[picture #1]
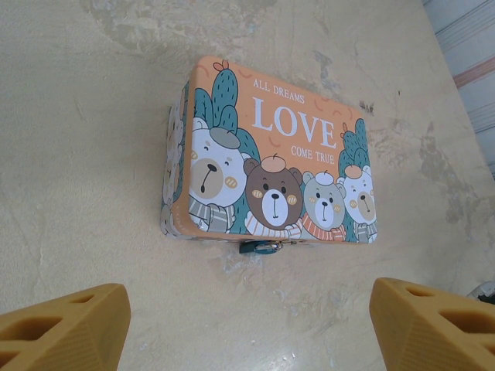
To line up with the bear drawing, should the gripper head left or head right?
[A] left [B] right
B
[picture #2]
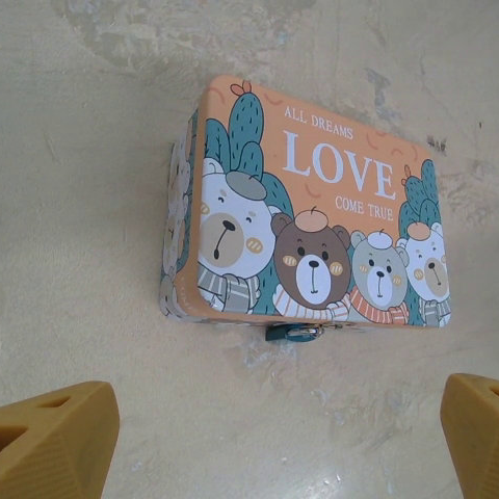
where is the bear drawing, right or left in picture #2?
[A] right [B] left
A
